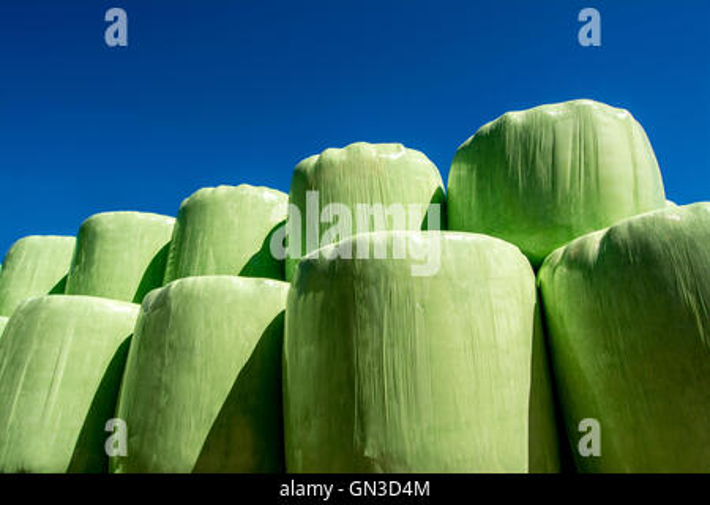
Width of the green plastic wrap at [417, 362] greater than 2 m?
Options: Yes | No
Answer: No
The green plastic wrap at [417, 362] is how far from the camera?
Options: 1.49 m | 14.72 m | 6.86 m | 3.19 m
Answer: 3.19 m
